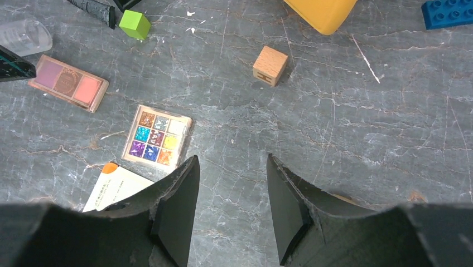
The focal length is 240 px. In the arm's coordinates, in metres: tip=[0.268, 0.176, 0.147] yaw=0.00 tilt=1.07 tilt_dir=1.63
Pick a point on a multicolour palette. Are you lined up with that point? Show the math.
Multicolour palette: pixel (157, 137)
Where the gripper would land if it went straight down: (246, 169)
Offset right in the picture ≈ -0.109 m
Offset up in the picture ≈ 0.038 m
Picture right, in the arm's axes = (cos(yaw), sin(yaw)) = (cos(0.00), sin(0.00)) = (1.000, 0.000)
Picture up, in the arm's axes = (-sin(yaw), cos(yaw)) = (0.000, 1.000)
Move = offset right × picture right + offset up × picture up = -0.109 × (1.000, 0.000) + 0.038 × (0.000, 1.000) = (-0.109, 0.038) m
New position = tip + move = (0.268, 0.176) + (-0.109, 0.038) = (0.159, 0.214) m
Length of the move = √((-0.109)² + 0.038²) = 0.115 m
Lined up (within 0.02 m)? 0.115 ≥ 0.02, so no
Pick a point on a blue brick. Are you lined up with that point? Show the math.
Blue brick: pixel (449, 12)
Where the gripper would land if it went straight down: (246, 169)
Offset right in the picture ≈ 0.236 m
Offset up in the picture ≈ 0.179 m
Picture right, in the arm's axes = (cos(yaw), sin(yaw)) = (cos(0.00), sin(0.00)) = (1.000, 0.000)
Picture up, in the arm's axes = (-sin(yaw), cos(yaw)) = (0.000, 1.000)
Move = offset right × picture right + offset up × picture up = 0.236 × (1.000, 0.000) + 0.179 × (0.000, 1.000) = (0.236, 0.179) m
New position = tip + move = (0.268, 0.176) + (0.236, 0.179) = (0.504, 0.355) m
Length of the move = √(0.236² + 0.179²) = 0.296 m
Lined up (within 0.02 m)? 0.296 ≥ 0.02, so no
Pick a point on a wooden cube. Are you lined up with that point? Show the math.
Wooden cube: pixel (270, 65)
Where the gripper would land if it went straight down: (246, 169)
Offset right in the picture ≈ 0.029 m
Offset up in the picture ≈ 0.114 m
Picture right, in the arm's axes = (cos(yaw), sin(yaw)) = (cos(0.00), sin(0.00)) = (1.000, 0.000)
Picture up, in the arm's axes = (-sin(yaw), cos(yaw)) = (0.000, 1.000)
Move = offset right × picture right + offset up × picture up = 0.029 × (1.000, 0.000) + 0.114 × (0.000, 1.000) = (0.029, 0.114) m
New position = tip + move = (0.268, 0.176) + (0.029, 0.114) = (0.297, 0.290) m
Length of the move = √(0.029² + 0.114²) = 0.118 m
Lined up (within 0.02 m)? 0.118 ≥ 0.02, so no
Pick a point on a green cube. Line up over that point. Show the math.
Green cube: pixel (134, 24)
Where the gripper would land if it went straight down: (246, 169)
Offset right in the picture ≈ -0.138 m
Offset up in the picture ≈ 0.179 m
Picture right, in the arm's axes = (cos(yaw), sin(yaw)) = (cos(0.00), sin(0.00)) = (1.000, 0.000)
Picture up, in the arm's axes = (-sin(yaw), cos(yaw)) = (0.000, 1.000)
Move = offset right × picture right + offset up × picture up = -0.138 × (1.000, 0.000) + 0.179 × (0.000, 1.000) = (-0.138, 0.179) m
New position = tip + move = (0.268, 0.176) + (-0.138, 0.179) = (0.130, 0.355) m
Length of the move = √((-0.138)² + 0.179²) = 0.226 m
Lined up before the move (within 0.02 m)? 0.226 ≥ 0.02, so no
